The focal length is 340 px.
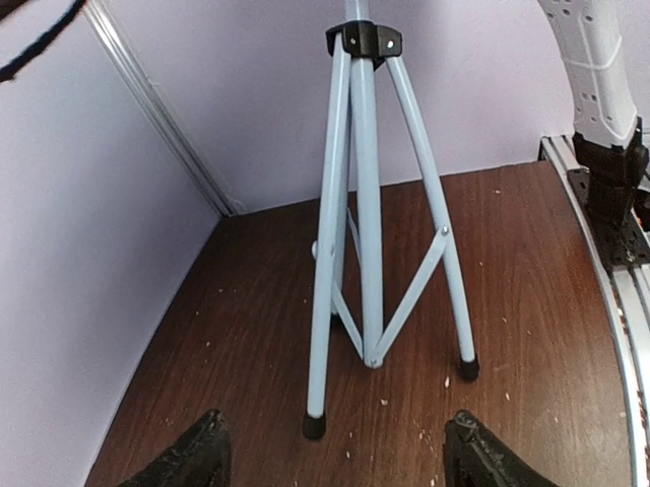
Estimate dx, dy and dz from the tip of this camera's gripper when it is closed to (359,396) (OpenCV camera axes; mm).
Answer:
(27, 101, 256)

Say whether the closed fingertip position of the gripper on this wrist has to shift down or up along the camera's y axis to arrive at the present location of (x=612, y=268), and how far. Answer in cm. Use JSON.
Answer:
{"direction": "up", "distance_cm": 3.6}

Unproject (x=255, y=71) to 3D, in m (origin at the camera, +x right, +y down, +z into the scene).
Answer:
(-0.143, -0.334, 0.555)

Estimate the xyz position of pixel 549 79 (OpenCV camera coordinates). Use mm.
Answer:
(363, -292, 444)

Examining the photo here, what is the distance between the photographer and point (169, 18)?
49.1cm

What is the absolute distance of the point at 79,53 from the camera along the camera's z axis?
0.464 m

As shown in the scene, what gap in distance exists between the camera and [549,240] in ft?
1.245

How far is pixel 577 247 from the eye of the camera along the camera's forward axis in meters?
0.354

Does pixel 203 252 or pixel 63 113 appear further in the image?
pixel 203 252

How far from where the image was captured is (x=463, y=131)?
54.7 cm

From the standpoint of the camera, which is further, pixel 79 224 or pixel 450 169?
pixel 450 169

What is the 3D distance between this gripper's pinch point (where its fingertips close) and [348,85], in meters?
0.225

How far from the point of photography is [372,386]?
351 millimetres

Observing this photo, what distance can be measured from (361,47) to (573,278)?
0.334 meters

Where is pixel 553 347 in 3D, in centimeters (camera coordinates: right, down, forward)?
(22.4, 9.6, 29.2)

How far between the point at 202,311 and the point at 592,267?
0.589m

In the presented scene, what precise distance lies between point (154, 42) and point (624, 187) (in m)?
0.814

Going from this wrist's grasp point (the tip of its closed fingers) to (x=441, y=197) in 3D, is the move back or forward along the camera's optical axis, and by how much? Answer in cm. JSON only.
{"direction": "forward", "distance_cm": 16.6}

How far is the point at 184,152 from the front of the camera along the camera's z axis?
0.701m

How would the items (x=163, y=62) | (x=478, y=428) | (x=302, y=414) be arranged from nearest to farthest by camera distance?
(x=478, y=428), (x=302, y=414), (x=163, y=62)

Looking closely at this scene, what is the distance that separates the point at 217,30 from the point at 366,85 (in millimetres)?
455

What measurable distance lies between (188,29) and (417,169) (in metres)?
0.514

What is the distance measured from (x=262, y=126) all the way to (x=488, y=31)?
0.450 m

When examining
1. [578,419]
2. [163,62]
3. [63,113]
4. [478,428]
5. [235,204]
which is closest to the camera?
[478,428]

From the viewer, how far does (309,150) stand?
0.661 m

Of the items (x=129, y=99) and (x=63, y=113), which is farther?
(x=129, y=99)

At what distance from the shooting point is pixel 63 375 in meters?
0.414
